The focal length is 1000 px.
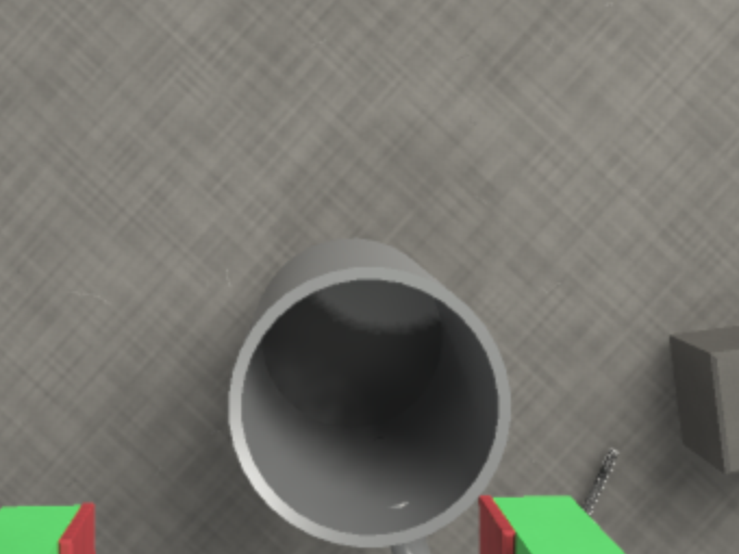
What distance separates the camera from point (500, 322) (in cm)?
36.0

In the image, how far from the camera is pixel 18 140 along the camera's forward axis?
343 mm

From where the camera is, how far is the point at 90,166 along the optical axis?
0.346 meters

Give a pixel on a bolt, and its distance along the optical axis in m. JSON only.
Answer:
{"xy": [600, 481], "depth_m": 0.362}

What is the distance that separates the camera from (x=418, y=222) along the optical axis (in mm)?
355

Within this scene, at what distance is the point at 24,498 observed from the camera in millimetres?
356

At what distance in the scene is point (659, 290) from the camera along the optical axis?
36.2cm

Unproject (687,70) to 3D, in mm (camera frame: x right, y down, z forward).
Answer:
(111, -72, 355)

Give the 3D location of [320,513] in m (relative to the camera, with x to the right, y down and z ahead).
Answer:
(-0.013, 0.060, 0.260)

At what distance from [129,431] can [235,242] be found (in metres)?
0.077

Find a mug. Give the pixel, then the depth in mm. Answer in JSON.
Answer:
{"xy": [368, 403], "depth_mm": 356}

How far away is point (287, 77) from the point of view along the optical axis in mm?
347

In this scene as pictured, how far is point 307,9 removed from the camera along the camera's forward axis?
34.5 centimetres
